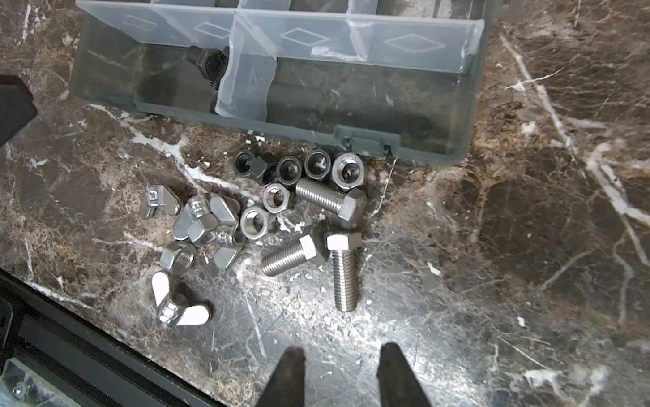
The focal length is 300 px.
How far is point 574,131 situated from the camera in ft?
0.57

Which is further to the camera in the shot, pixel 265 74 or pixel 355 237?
pixel 265 74

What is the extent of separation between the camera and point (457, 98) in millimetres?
195

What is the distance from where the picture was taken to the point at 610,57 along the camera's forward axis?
0.559 ft

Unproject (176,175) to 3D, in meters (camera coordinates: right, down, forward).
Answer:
(-0.128, -0.024, 0.270)

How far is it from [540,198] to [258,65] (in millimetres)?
206

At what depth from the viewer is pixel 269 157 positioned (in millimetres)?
224

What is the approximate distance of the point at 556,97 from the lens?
0.18m

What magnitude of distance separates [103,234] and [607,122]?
1.314 ft

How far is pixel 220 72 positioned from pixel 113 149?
138mm

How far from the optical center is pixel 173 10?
20.5 cm

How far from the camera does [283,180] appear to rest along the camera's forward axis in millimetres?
223

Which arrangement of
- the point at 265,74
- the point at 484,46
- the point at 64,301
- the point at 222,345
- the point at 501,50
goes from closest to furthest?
the point at 484,46
the point at 501,50
the point at 265,74
the point at 222,345
the point at 64,301

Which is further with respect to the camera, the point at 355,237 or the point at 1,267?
the point at 1,267

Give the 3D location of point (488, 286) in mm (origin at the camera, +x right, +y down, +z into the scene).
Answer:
(104, 48, 188)

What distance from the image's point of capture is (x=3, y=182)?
13.46 inches

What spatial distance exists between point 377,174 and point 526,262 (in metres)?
0.11

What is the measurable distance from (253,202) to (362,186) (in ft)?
0.29

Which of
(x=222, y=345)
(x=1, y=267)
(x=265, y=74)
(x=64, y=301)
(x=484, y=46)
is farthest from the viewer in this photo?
(x=1, y=267)

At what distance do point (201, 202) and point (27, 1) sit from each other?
333 mm

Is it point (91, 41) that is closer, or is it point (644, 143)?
point (644, 143)

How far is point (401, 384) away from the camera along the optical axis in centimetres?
7.6

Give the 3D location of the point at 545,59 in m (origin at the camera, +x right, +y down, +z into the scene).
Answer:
(0.142, -0.087, 0.182)
